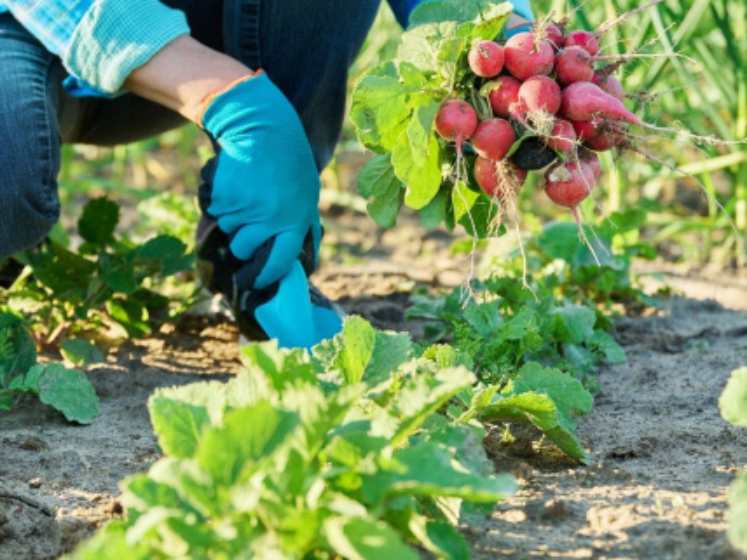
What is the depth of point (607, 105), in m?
2.359
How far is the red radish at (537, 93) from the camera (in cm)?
234.3
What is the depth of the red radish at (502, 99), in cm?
236.7
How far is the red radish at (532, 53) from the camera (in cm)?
236.0
